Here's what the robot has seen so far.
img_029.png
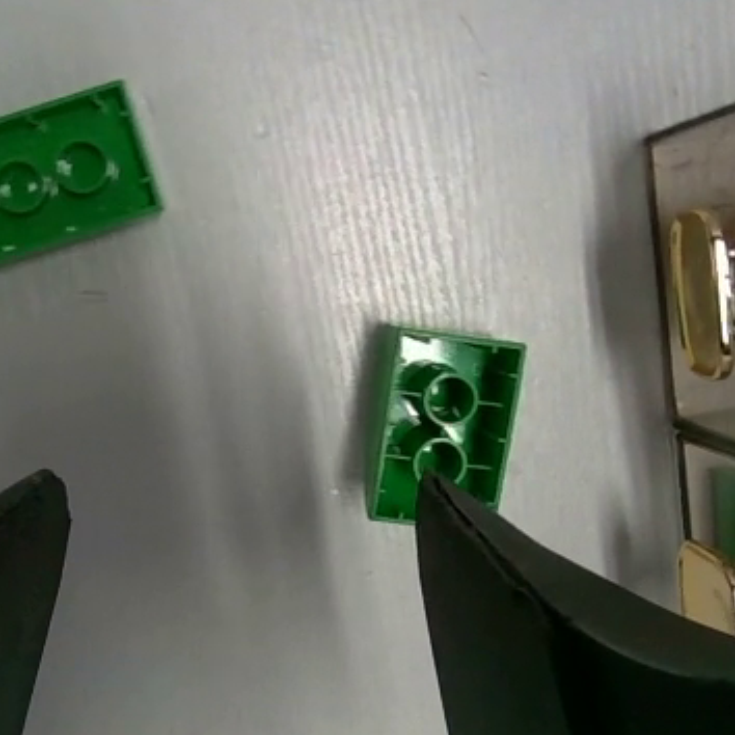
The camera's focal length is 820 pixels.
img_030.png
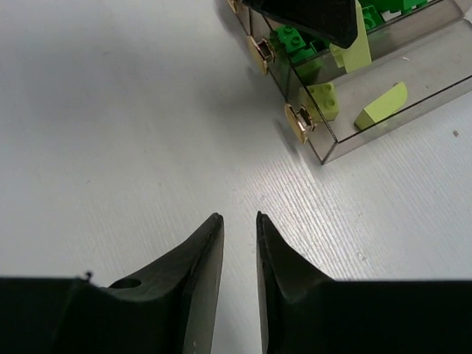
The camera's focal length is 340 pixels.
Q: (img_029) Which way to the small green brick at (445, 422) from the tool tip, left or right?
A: right
